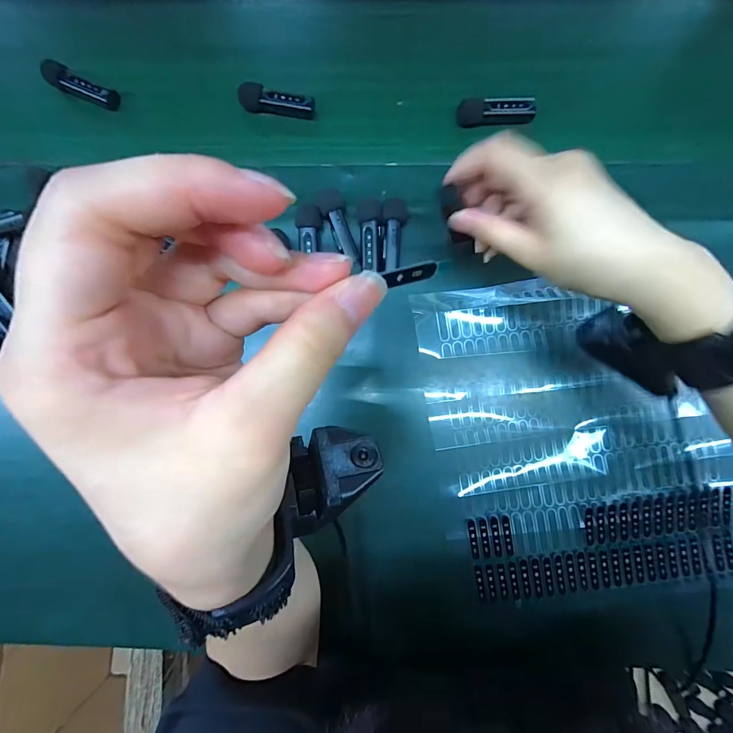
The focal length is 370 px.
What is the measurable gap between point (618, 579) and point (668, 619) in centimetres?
4.9

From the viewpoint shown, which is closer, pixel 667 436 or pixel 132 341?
pixel 132 341

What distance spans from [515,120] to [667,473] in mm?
316

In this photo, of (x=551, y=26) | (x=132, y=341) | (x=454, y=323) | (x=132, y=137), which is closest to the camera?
(x=132, y=341)

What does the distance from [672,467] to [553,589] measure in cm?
13.6

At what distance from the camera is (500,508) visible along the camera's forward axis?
299 mm

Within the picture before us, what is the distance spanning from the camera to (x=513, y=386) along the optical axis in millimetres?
303

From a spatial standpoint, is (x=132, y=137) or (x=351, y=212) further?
(x=132, y=137)

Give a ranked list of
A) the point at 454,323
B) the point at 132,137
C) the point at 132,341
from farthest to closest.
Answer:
the point at 132,137, the point at 454,323, the point at 132,341

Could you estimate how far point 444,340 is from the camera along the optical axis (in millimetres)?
291

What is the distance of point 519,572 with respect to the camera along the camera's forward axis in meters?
0.298

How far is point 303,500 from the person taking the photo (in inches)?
6.16

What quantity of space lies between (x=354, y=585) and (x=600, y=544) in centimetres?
19.9

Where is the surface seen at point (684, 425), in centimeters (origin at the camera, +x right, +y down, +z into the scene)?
(25.3, 4.7, 29.7)

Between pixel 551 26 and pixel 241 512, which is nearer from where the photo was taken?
pixel 241 512

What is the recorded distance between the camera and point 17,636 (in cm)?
58.2

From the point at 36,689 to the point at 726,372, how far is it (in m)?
0.983

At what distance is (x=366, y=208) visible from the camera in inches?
11.88

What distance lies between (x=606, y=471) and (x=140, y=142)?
1.345 meters

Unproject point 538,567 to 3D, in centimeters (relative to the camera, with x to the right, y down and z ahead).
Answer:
(13.7, 16.0, 29.7)

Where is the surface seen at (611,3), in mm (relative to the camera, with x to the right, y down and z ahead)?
(408, -605, 622)

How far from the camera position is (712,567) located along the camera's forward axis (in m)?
0.294

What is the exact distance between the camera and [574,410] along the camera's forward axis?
304mm
